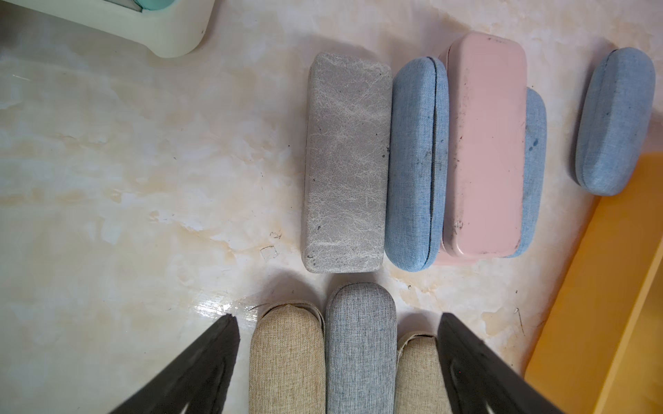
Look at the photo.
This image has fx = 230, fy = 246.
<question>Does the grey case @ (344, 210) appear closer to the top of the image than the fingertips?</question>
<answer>yes</answer>
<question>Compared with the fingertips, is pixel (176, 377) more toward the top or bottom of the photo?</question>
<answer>bottom</answer>
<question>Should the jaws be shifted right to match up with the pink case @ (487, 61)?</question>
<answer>yes</answer>
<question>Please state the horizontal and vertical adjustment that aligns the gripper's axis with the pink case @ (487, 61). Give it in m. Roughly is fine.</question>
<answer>0.11 to the right, 0.10 up</answer>
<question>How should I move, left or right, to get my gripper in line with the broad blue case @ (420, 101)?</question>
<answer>right</answer>
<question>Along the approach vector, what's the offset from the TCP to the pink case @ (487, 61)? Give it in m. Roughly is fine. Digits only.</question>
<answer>0.14</answer>
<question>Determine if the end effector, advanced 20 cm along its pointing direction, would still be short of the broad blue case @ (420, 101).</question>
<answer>no</answer>
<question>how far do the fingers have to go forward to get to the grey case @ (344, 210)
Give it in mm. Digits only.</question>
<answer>93</answer>
